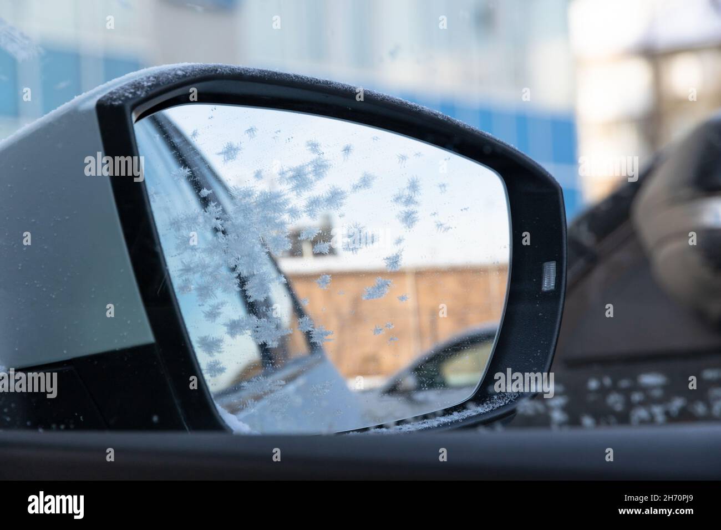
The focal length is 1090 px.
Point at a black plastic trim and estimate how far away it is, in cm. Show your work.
Position in the image: (377, 112)
Endpoints: (107, 151), (564, 266)
Size in pixels = √((564 − 107)² + (266 − 151)²) = 471 px
Physical size ≈ 19.4 cm
Depth = focal length × physical size ÷ size in pixels = 1090 × 19.4 ÷ 471 = 44.9 cm
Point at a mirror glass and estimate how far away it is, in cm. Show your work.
Position in the image: (325, 265)
Endpoints: (137, 146), (487, 362)
Size in pixels = √((487 − 137)² + (362 − 146)²) = 411 px
Physical size ≈ 16.1 cm
Depth = focal length × physical size ÷ size in pixels = 1090 × 16.1 ÷ 411 = 42.7 cm
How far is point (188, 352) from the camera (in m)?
0.399
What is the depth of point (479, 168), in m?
0.473
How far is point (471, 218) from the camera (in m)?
0.451
